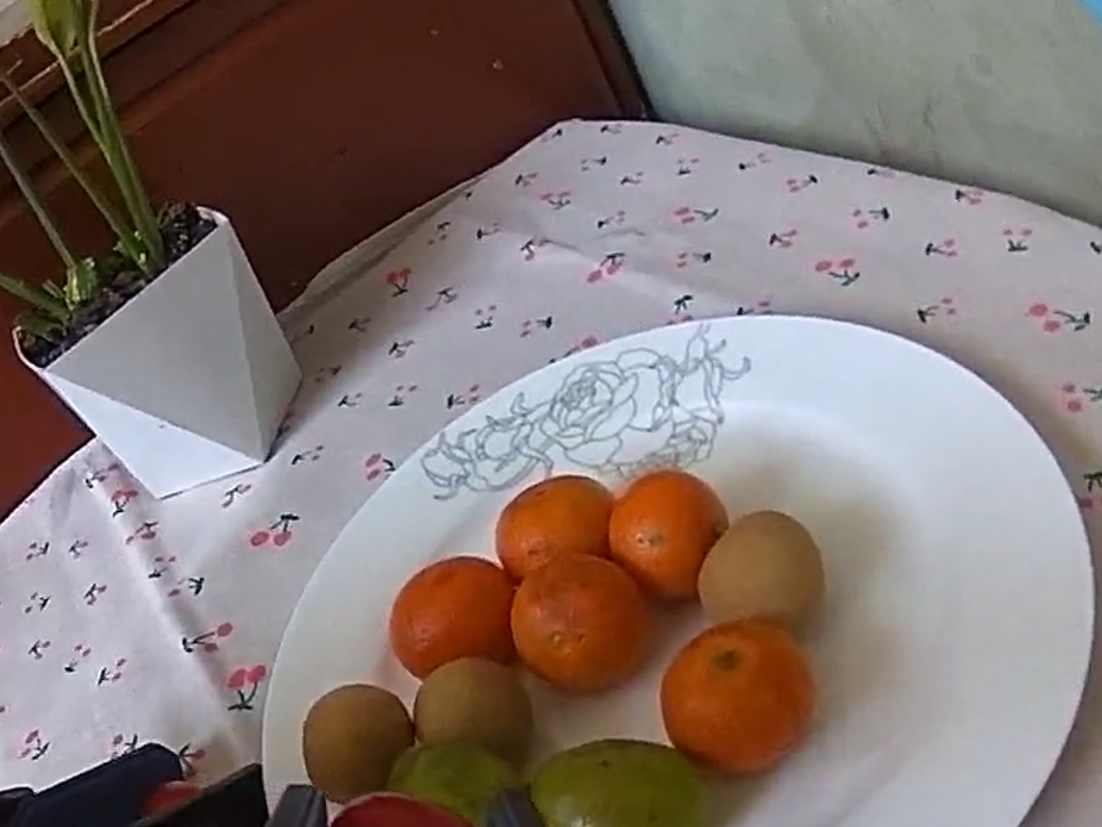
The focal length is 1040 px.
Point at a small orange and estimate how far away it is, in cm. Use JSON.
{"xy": [737, 697], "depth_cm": 19.1}
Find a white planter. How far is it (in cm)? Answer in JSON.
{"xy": [186, 381], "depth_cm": 36.6}
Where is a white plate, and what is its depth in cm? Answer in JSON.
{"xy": [947, 640], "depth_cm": 19.8}
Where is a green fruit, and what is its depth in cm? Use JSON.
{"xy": [613, 798], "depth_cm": 19.1}
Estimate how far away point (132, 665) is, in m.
0.34
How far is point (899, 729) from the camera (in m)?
0.19
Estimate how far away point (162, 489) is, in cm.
41.4
